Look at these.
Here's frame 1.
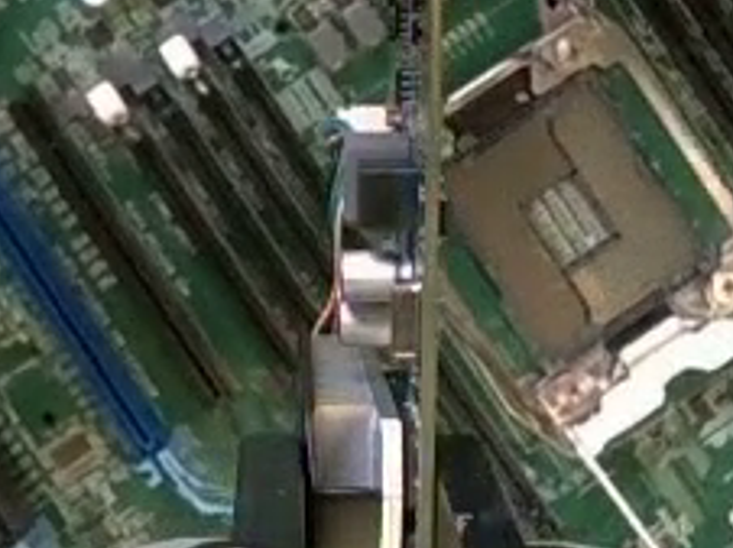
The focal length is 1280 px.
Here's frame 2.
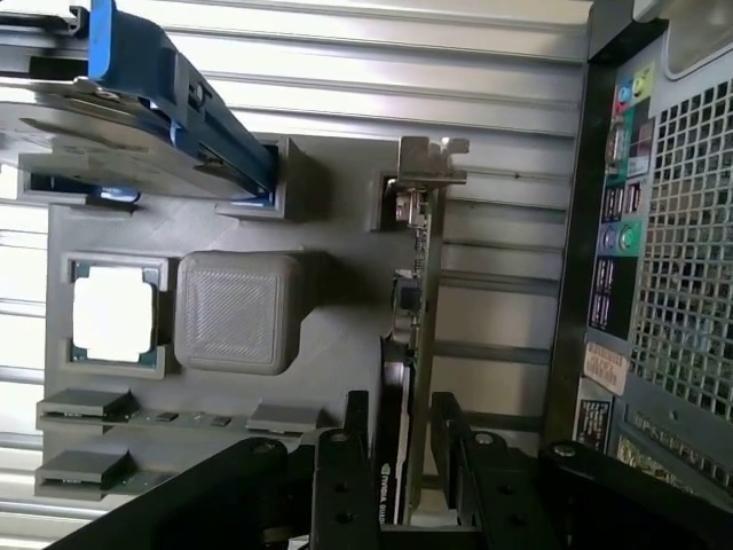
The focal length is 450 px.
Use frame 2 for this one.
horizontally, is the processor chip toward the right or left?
Left

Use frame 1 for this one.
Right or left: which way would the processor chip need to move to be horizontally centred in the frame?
Left

